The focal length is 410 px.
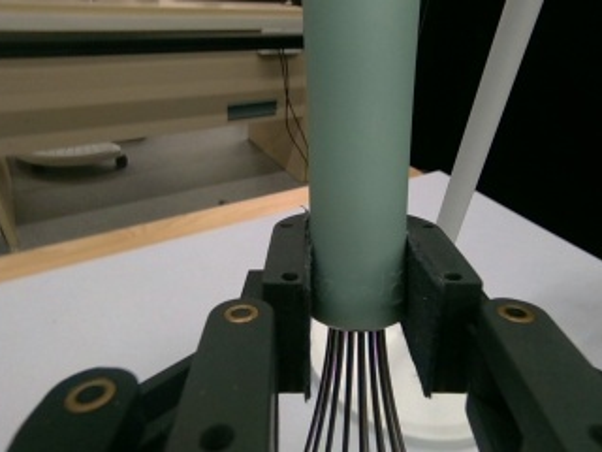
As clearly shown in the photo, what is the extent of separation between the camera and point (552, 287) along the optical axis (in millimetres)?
469

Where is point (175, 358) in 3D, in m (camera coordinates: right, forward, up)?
(-0.106, 0.349, -0.113)

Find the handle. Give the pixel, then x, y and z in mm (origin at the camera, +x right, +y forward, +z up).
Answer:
(358, 159), at (12, 82, 13)

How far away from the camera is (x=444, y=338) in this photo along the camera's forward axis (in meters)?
0.076

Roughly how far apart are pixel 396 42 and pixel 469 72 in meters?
1.082

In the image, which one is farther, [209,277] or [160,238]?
[160,238]

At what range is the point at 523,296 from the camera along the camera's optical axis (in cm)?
45.0

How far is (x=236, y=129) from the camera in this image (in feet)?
7.797

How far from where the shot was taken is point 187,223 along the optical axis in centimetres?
54.8

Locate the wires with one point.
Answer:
(362,390)

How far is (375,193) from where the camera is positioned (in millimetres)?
85

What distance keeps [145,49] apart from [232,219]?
681 mm

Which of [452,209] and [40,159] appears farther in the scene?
[40,159]

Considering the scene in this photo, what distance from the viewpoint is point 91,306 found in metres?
0.390

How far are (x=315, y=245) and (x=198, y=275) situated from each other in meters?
0.366

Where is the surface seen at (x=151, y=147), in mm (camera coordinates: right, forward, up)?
(-760, 2093, 398)

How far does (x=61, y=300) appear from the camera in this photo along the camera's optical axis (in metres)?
0.393

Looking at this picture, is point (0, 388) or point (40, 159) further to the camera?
point (40, 159)
